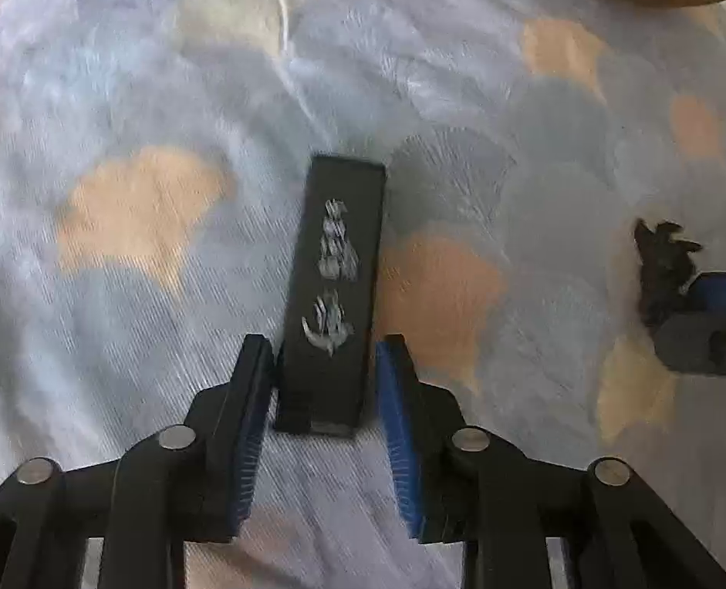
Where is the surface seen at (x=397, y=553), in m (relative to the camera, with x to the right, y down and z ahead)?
(0.011, 0.075, 0.122)

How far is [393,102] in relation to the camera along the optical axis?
15.7 cm

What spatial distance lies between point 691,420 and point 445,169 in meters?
0.142

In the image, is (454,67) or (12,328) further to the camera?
(454,67)

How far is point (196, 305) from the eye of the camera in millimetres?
128

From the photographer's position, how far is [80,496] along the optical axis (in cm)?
6.6

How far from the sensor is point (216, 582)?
11.0 cm

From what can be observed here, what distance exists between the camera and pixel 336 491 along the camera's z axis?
0.405 feet

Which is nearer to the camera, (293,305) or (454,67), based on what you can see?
(293,305)

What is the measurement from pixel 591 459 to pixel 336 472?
0.281ft

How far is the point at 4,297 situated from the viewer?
0.113m

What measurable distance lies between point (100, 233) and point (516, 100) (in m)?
0.158

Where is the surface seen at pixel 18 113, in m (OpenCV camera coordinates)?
(-0.121, -0.060, 0.125)

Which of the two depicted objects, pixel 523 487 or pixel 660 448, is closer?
pixel 523 487

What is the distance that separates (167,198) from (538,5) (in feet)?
0.633

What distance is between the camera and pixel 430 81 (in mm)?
163

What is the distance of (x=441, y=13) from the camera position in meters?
0.174
